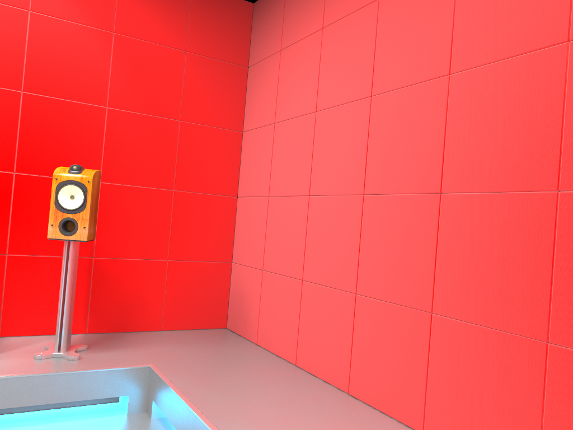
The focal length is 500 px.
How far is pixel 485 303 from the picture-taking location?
1.84 m

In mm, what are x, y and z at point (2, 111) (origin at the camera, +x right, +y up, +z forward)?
(-1709, 624, 2985)

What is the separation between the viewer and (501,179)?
71.9 inches

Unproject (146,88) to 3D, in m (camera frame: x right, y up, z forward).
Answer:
(-0.97, 0.87, 3.42)

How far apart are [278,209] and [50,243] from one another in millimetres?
1460

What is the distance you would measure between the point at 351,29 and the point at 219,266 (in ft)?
6.34

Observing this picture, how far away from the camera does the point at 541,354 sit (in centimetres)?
164

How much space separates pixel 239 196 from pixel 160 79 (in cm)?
101

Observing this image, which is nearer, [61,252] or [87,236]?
[87,236]

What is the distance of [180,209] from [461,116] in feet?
7.12

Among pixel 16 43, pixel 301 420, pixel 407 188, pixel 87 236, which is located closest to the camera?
pixel 301 420

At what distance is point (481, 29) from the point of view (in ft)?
6.42

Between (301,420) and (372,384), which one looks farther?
(372,384)

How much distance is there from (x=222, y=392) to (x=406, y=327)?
0.92 m

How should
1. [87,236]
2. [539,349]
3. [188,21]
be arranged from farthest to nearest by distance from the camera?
[188,21] > [87,236] > [539,349]

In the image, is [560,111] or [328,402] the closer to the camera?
[560,111]

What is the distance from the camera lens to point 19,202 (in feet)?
9.98

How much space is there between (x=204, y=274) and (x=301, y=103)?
144 centimetres

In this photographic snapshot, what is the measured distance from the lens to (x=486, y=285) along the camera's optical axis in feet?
6.05

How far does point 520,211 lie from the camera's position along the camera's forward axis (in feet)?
5.75

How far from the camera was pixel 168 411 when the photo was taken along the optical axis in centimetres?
237

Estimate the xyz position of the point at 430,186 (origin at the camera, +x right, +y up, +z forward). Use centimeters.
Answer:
(62, 12, 212)

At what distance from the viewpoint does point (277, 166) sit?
3.29m
